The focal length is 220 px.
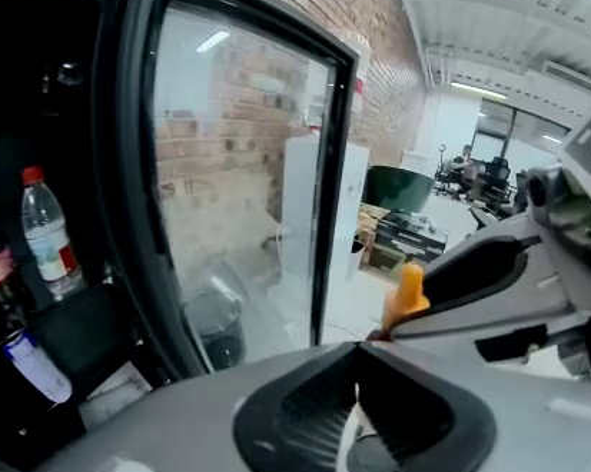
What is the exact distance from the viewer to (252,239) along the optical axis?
36.9 cm

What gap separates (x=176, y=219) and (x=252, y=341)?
312 mm

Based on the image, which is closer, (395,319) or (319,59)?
(395,319)

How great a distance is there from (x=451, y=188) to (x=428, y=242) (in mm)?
3659

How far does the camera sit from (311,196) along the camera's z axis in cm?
45.5

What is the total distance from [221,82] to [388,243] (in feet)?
4.271

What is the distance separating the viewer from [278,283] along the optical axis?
464 mm

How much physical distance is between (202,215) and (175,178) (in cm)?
6.1

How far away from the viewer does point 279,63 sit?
0.272 metres

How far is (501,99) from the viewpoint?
2.806 m

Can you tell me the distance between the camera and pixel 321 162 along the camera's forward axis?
0.423 metres

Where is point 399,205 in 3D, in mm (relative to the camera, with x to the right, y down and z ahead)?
(1061, -325, 2029)

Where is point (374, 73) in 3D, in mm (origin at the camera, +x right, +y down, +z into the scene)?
(575, -1351, 1448)

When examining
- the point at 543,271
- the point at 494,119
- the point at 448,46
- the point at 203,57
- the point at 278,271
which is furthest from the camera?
the point at 494,119

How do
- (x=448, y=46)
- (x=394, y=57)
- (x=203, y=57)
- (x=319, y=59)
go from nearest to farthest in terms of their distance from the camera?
(x=203, y=57) < (x=319, y=59) < (x=394, y=57) < (x=448, y=46)

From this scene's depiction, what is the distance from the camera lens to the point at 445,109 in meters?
3.489

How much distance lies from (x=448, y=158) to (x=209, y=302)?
197.87 inches

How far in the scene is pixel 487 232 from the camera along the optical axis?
114mm

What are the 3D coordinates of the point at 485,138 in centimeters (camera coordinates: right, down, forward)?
(408.1, -226.8, 335.4)

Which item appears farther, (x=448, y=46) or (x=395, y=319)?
(x=448, y=46)

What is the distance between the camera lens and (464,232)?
2145 millimetres

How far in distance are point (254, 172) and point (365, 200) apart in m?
2.016

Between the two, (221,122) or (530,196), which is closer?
(530,196)
